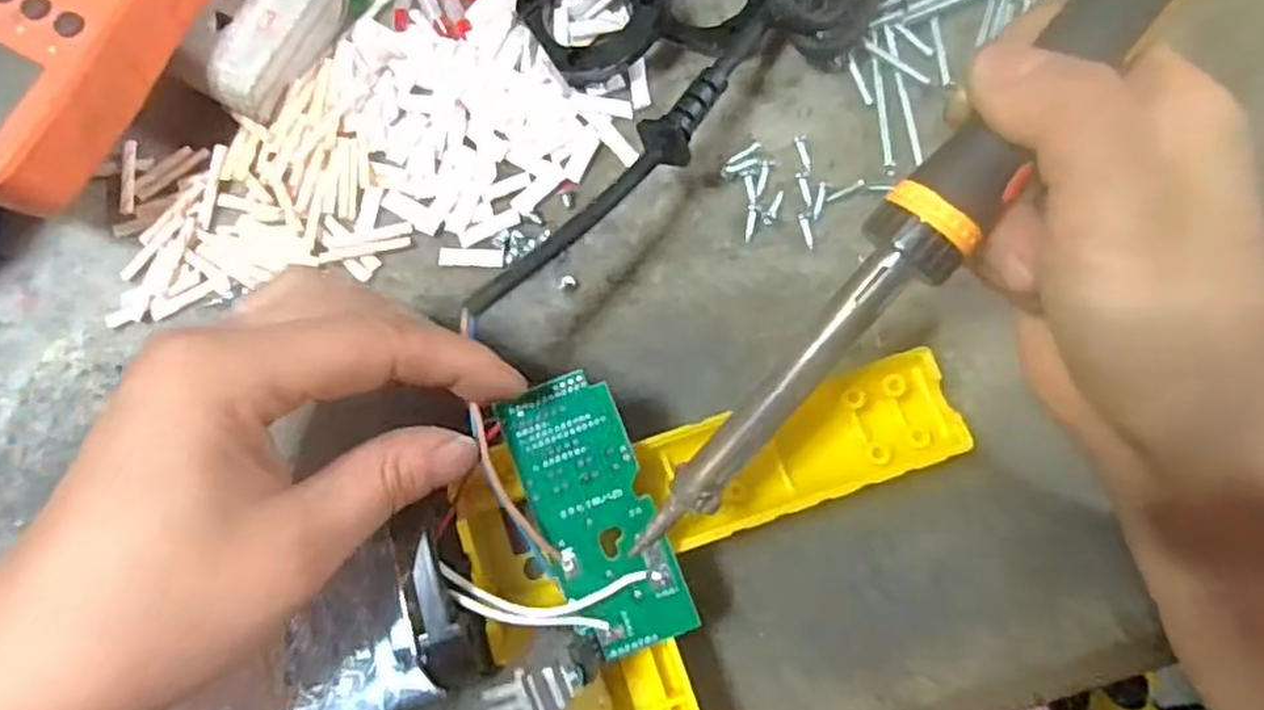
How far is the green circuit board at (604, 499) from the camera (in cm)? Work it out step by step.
Edges: (542, 384), (646, 647)
Physical size ≈ 8.0 cm
Size in pixels = √((646 - 542)² + (647 - 384)²) = 283 px
Focal length ≈ 770 px
Distance from the camera = focal length · physical size / size in pixels = 770 · 8.0 / 283 = 21.8 cm
